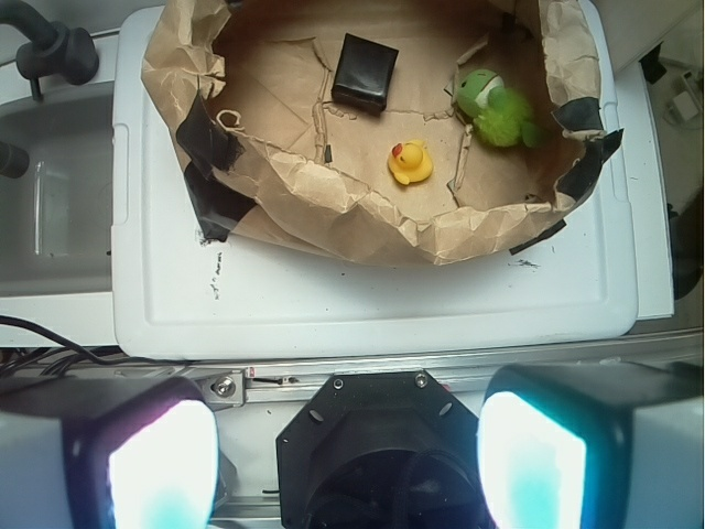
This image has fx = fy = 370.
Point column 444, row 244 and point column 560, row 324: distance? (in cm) roughly 16.1 cm
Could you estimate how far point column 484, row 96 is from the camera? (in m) Approximately 0.248 m.
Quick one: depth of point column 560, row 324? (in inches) About 10.9 in from the camera.
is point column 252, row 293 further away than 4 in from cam yep
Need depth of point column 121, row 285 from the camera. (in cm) Estimated at 26.8 cm.
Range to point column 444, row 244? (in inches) 7.3 in.
